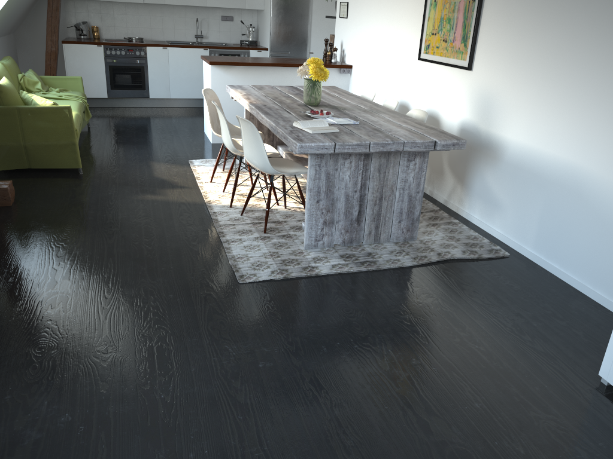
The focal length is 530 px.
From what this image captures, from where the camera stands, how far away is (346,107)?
4.27 metres

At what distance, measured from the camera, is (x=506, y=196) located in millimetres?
3825

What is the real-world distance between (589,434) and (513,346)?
23.5 inches

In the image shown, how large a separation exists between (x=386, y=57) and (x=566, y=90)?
98.5 inches

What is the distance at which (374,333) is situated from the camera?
2678mm

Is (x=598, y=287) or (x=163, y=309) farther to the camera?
(x=598, y=287)

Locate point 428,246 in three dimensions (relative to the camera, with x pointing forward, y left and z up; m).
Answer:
(3.70, -0.85, -0.12)

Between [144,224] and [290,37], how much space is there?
17.5ft

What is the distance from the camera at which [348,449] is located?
77.0 inches

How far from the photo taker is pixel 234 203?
14.1ft

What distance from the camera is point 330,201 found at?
11.4 feet

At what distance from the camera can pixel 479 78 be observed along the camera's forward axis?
403cm

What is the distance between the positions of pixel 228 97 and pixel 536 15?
3506 millimetres

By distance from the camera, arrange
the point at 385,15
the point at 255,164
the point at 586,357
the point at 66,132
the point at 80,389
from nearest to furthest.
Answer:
the point at 80,389 < the point at 586,357 < the point at 255,164 < the point at 66,132 < the point at 385,15

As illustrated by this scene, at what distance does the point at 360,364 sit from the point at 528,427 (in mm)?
733

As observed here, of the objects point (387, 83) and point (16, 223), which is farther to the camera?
point (387, 83)

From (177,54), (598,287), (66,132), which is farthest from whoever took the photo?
(177,54)

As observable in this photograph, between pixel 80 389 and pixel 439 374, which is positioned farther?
pixel 439 374

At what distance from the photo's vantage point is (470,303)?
3.01m

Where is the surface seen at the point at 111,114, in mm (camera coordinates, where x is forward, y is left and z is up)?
(7387, 2712, 1604)

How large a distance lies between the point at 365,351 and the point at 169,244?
162 centimetres

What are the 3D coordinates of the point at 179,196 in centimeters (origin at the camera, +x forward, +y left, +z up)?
(441, 106, 28)

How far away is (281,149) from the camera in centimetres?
510
